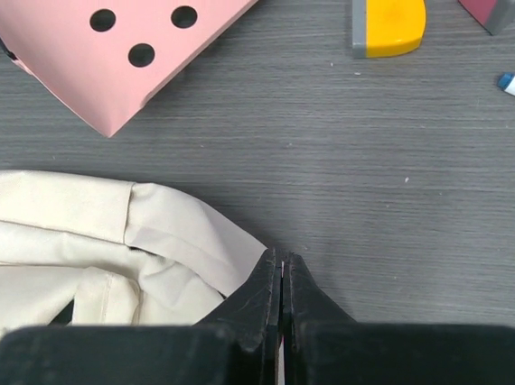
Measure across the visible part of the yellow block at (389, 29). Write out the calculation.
Physical size: about 5.2 cm
Edges: (351, 29), (425, 29)
Size in the image = 425 - 351 = 74 px
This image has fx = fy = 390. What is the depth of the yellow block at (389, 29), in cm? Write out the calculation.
Distance = focal length * physical size / size in the image = 390 * 5.2 / 74 = 27.4 cm
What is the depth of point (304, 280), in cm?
11.1
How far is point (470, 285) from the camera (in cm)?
28.0
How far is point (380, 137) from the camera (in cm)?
29.7
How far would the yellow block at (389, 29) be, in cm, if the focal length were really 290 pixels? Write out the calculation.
Distance = focal length * physical size / size in the image = 290 * 5.2 / 74 = 20.4 cm
